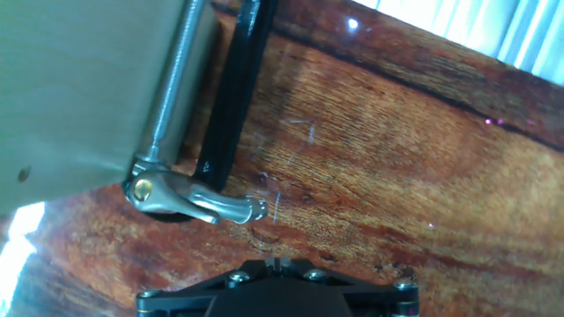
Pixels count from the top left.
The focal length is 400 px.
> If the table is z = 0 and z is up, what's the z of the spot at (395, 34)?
0 millimeters
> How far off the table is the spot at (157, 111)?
127 millimeters
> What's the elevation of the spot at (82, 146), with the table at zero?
210 millimeters
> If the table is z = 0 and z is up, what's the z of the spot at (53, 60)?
258 millimeters
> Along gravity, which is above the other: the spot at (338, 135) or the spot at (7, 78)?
the spot at (7, 78)
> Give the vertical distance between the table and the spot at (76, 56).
242 millimeters
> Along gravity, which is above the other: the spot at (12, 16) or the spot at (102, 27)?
the spot at (12, 16)
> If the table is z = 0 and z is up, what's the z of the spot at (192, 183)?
163 millimeters
